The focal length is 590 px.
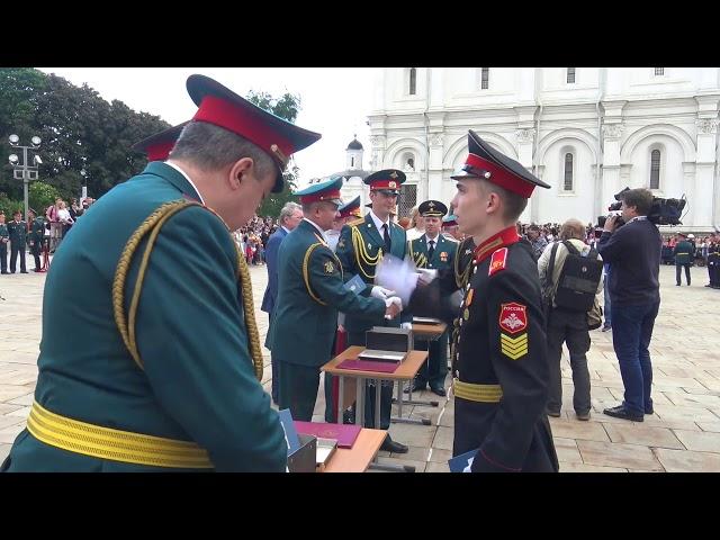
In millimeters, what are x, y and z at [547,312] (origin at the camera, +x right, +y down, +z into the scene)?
(1969, 443, 6215)

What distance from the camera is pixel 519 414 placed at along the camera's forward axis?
2.12 metres

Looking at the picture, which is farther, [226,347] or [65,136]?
[65,136]

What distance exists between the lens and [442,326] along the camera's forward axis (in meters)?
6.07

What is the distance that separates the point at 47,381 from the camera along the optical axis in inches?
57.7

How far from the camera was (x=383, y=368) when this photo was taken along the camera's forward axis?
4148mm

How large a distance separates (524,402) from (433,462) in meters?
3.04

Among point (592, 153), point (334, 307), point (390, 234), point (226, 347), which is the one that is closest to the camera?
point (226, 347)

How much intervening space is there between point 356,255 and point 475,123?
4267cm

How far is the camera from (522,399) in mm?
2133

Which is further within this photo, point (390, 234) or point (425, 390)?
point (425, 390)

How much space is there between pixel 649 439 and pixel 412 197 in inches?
1704

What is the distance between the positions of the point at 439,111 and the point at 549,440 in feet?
150

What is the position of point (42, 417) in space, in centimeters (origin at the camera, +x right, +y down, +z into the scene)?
(-79, 37, 147)

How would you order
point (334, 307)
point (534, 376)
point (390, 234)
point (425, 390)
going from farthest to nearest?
point (425, 390)
point (390, 234)
point (334, 307)
point (534, 376)

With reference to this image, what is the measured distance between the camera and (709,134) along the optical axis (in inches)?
1543

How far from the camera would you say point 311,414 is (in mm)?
4312

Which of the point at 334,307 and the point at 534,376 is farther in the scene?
the point at 334,307

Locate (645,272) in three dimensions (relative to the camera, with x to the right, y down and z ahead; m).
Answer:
(2.88, 0.03, 5.98)

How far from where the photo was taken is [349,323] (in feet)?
17.5

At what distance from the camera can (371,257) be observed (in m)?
5.70

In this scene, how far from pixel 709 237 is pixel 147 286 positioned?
132 feet

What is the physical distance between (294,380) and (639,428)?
378 cm
